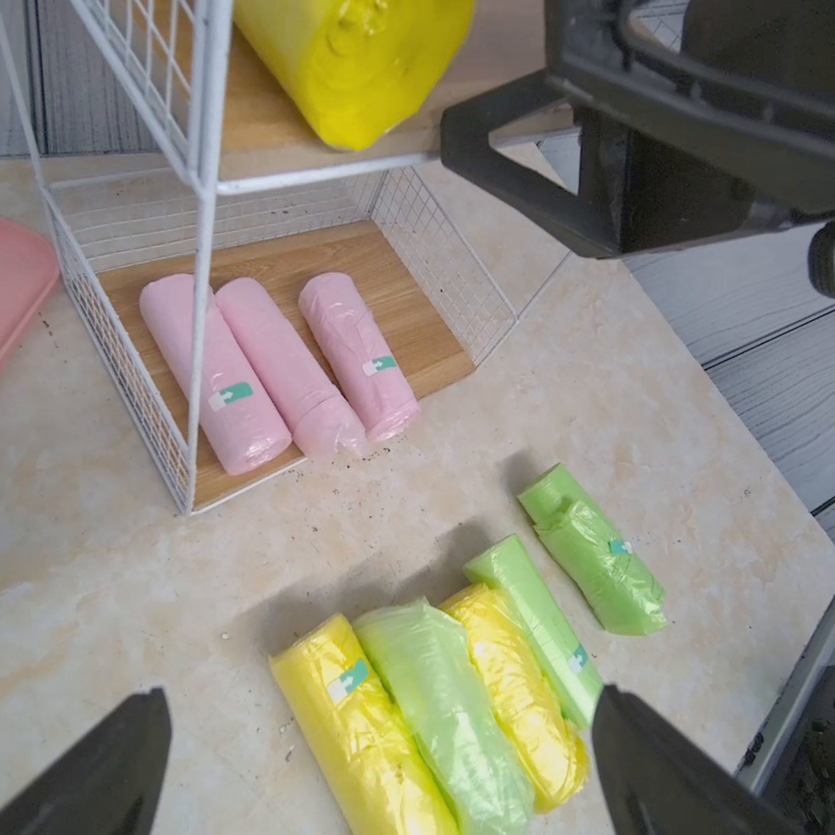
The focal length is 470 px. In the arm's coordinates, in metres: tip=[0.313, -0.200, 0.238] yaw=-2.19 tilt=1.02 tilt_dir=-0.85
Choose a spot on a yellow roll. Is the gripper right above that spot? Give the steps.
Yellow roll: at (345, 711)
Where the gripper would land: (234, 717)
Offset right in the image ~ 0.054 m
Offset up in the image ~ 0.003 m
Image right, in the arm's axes = (cos(yaw), sin(yaw)) = (cos(-2.19), sin(-2.19)) = (-0.580, -0.814)
Image up, in the arm's axes = (-sin(yaw), cos(yaw)) = (0.814, -0.580)
Move = offset right * image right + offset up * image up = 0.054 * (-0.580, -0.814) + 0.003 * (0.814, -0.580) = (-0.029, -0.046) m
New position = tip + move = (0.313, -0.200) + (-0.029, -0.046) = (0.284, -0.246) m
Length of the move = sqrt((-0.029)**2 + (-0.046)**2) = 0.054 m
Lined up (within 0.02 m)? 0.054 >= 0.02, so no
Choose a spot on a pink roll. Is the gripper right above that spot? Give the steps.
Pink roll: at (243, 424)
Where the gripper would land: (234, 717)
Offset right in the image ~ -0.022 m
Offset up in the image ~ 0.150 m
Image right, in the arm's axes = (cos(yaw), sin(yaw)) = (cos(-2.19), sin(-2.19)) = (-0.580, -0.814)
Image up, in the arm's axes = (-sin(yaw), cos(yaw)) = (0.814, -0.580)
Move = offset right * image right + offset up * image up = -0.022 * (-0.580, -0.814) + 0.150 * (0.814, -0.580) = (0.135, -0.069) m
New position = tip + move = (0.313, -0.200) + (0.135, -0.069) = (0.448, -0.269) m
Length of the move = sqrt(0.135**2 + (-0.069)**2) = 0.152 m
Lined up (within 0.02 m)? 0.152 >= 0.02, so no
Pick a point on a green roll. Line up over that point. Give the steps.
Green roll: at (577, 531)
Where the gripper would land: (234, 717)
Offset right in the image ~ 0.246 m
Offset up in the image ~ 0.123 m
Image right, in the arm's axes = (cos(yaw), sin(yaw)) = (cos(-2.19), sin(-2.19)) = (-0.580, -0.814)
Image up, in the arm's axes = (-sin(yaw), cos(yaw)) = (0.814, -0.580)
Move = offset right * image right + offset up * image up = 0.246 * (-0.580, -0.814) + 0.123 * (0.814, -0.580) = (-0.043, -0.272) m
New position = tip + move = (0.313, -0.200) + (-0.043, -0.272) = (0.270, -0.472) m
Length of the move = sqrt((-0.043)**2 + (-0.272)**2) = 0.275 m
Lined up before the move (within 0.02 m)? 0.275 >= 0.02, so no
